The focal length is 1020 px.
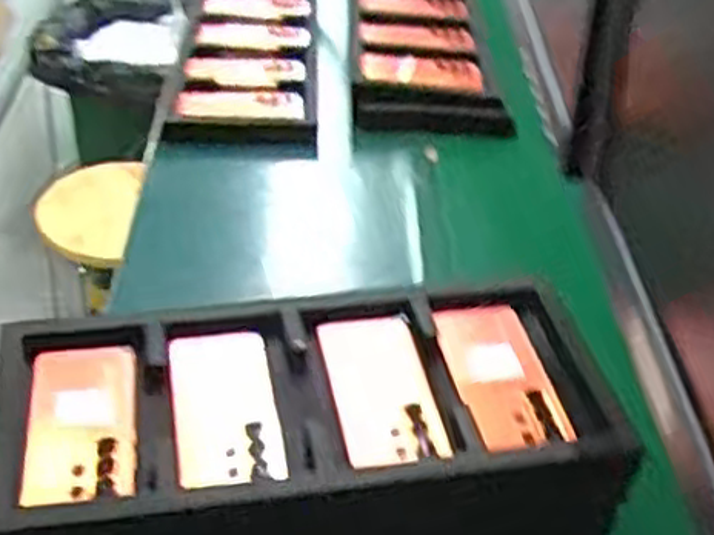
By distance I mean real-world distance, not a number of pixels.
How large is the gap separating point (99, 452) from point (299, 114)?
0.855m

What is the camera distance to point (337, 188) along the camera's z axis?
1.402 meters

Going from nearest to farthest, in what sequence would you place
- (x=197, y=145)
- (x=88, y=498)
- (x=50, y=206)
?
(x=88, y=498)
(x=197, y=145)
(x=50, y=206)

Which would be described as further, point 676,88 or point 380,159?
point 380,159

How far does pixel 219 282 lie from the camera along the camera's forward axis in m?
1.555

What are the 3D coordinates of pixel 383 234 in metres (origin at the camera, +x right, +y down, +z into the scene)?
(0.038, -0.046, 1.421)

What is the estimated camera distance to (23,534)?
2.261 feet

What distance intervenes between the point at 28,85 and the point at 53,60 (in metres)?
0.152

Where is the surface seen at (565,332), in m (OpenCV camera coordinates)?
(0.187, 0.059, 0.917)

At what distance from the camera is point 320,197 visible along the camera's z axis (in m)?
1.422

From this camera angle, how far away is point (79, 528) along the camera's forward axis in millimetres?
694

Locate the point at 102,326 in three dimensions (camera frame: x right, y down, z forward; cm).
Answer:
(-20.9, 4.9, 83.3)

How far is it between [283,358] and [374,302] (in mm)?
109

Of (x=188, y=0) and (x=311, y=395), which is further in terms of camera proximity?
(x=188, y=0)

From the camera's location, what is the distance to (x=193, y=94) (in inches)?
59.44

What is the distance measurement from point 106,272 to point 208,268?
0.751 ft

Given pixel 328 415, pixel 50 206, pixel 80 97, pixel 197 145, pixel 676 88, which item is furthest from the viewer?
pixel 80 97

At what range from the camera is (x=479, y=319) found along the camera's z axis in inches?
36.53

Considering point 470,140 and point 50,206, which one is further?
point 50,206

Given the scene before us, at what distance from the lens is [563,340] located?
3.026ft

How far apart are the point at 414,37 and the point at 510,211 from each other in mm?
310

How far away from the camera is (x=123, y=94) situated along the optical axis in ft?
6.173

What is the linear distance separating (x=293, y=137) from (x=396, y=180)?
151 mm
